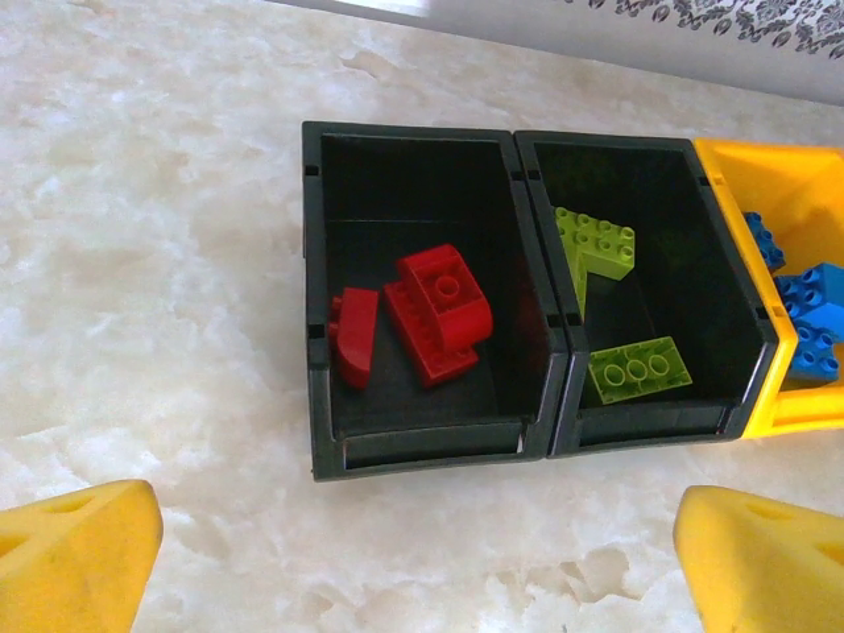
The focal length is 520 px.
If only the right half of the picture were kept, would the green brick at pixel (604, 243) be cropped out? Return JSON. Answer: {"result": "no"}
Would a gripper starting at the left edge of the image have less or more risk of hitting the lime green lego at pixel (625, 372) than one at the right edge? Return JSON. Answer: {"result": "less"}
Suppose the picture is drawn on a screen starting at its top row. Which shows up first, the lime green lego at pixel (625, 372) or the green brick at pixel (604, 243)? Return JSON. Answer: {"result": "the green brick"}
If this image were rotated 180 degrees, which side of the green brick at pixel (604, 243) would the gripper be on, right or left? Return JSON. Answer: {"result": "right"}
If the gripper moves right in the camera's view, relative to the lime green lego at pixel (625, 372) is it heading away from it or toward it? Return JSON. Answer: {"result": "toward it"}
